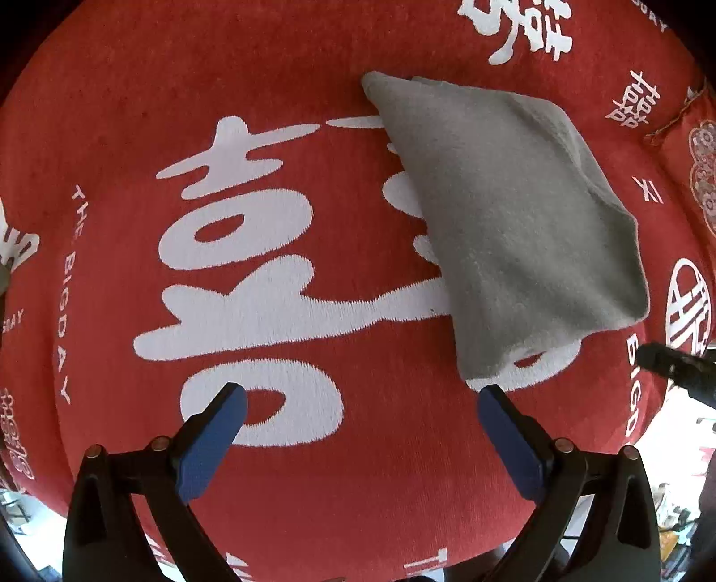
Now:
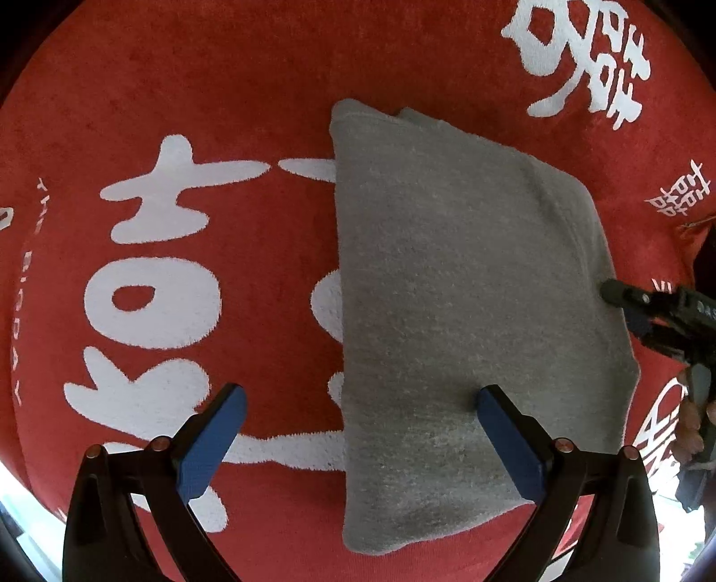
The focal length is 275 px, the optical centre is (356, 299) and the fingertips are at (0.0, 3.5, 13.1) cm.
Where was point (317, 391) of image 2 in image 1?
[407, 252]
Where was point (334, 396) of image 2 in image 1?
[421, 253]
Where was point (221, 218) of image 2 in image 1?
[292, 159]
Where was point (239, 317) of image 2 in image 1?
[328, 214]
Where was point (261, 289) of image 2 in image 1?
[341, 193]
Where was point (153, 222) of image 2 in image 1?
[227, 176]
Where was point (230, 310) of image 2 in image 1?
[320, 211]
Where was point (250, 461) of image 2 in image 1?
[362, 325]
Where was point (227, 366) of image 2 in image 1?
[326, 250]
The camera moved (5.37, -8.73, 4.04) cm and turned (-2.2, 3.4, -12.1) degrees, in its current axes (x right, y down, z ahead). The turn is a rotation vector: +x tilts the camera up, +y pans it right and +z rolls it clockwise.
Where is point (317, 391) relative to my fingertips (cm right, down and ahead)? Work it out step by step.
Same point in image 1: (407, 252)
Lens distortion: small
With the camera's turn undone = (407, 252) rotated by (2.2, -3.4, 12.1) degrees = (400, 252)
Parallax in y = 252 − 391 = -139 px
Pixels from centre = 252 − 299 = -47 px
Depth = (focal length × move down − pixels from centre × move ahead) ÷ parallax = (275 × (-8.73) − (-47) × 4.04) ÷ (-139) = (-2400.75 − (-189.88)) ÷ (-139) = -2210.87 ÷ (-139) = 15.9 cm
Right of the camera ≈ -2.4 cm
Down from the camera ≈ 5.6 cm
From the fingertips = (right, down, depth) − fingertips = (-2.4, 5.6, 15.9) − (0.0, 3.5, 13.1) = (-2.4, 2.1, 2.8) cm
Would closing now pinch that exact spot? no
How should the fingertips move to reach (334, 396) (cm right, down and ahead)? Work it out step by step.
Same point in image 1: (421, 253)
Lens distortion: small
With the camera's turn undone = (421, 253) rotated by (2.2, -3.4, 12.1) degrees = (414, 256)
Parallax in y = 256 − 396 = -140 px
Pixels from centre = 256 − 299 = -43 px
Depth = (focal length × move down − pixels from centre × move ahead) ÷ parallax = (275 × (-8.73) − (-43) × 4.04) ÷ (-140) = (-2400.75 − (-173.72)) ÷ (-140) = -2227.03 ÷ (-140) = 15.9 cm
Right of the camera ≈ -1.3 cm
Down from the camera ≈ 5.9 cm
From the fingertips = (right, down, depth) − fingertips = (-1.3, 5.9, 15.9) − (0.0, 3.5, 13.1) = (-1.3, 2.4, 2.8) cm
Would closing now pinch that exact spot? no
